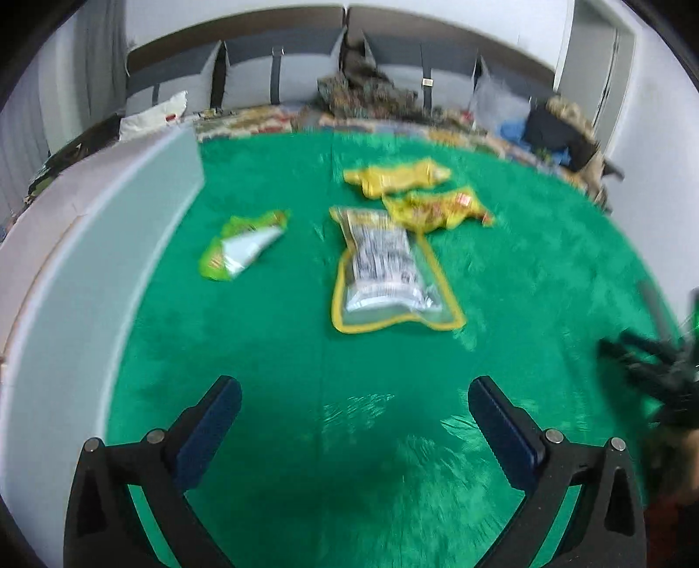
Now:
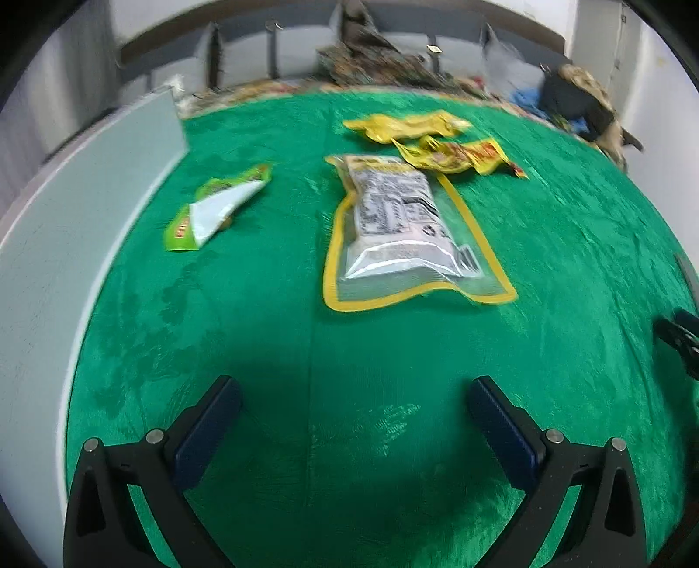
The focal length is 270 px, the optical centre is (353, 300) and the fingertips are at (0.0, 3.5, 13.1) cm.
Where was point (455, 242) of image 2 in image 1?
[423, 285]
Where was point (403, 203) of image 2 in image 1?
[388, 255]
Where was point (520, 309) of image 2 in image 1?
[468, 333]
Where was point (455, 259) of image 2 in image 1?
[422, 298]
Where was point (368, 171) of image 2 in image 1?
[363, 227]
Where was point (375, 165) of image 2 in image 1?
[368, 223]
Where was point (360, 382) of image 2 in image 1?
[356, 381]
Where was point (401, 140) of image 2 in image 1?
[389, 195]
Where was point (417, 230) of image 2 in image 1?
[396, 278]
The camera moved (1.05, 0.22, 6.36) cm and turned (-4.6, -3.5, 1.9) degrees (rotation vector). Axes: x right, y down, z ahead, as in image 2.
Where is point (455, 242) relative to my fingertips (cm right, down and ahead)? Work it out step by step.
Match in image 1: (423, 285)
Lens distortion: too large to triangulate
Estimated depth ≈ 14.6 cm
Right of the camera ≈ 5.9 cm
Down from the camera ≈ -3.3 cm
From the fingertips = (right, down, depth) − fingertips = (5.9, -3.3, 14.6) − (0.0, 3.5, 13.1) = (5.9, -6.8, 1.5) cm
Would the fingertips close on that exact spot? no
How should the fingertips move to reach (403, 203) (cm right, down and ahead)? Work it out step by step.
Match in image 1: (388, 255)
Lens distortion: too large to triangulate
Estimated depth ≈ 15.0 cm
Right of the camera ≈ 3.0 cm
Down from the camera ≈ -5.7 cm
From the fingertips = (right, down, depth) − fingertips = (3.0, -5.7, 15.0) − (0.0, 3.5, 13.1) = (3.0, -9.2, 1.9) cm
Would the fingertips close on that exact spot? no
